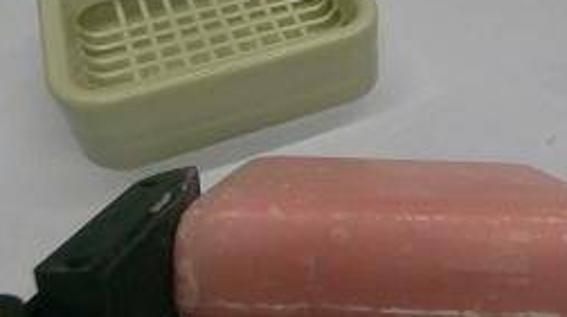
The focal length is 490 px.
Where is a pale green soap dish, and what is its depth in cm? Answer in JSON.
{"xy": [208, 37], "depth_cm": 20.0}
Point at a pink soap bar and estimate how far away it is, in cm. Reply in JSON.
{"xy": [356, 261], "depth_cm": 7.2}
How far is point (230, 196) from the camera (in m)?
0.078
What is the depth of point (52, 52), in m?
0.171
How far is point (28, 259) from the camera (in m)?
0.160
